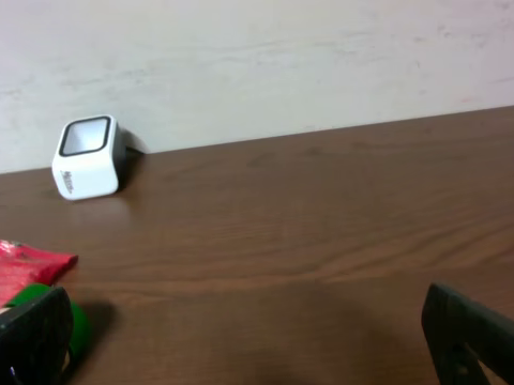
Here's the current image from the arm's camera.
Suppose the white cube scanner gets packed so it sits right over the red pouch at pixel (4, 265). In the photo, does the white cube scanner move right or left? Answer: Left
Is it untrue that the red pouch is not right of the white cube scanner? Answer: No
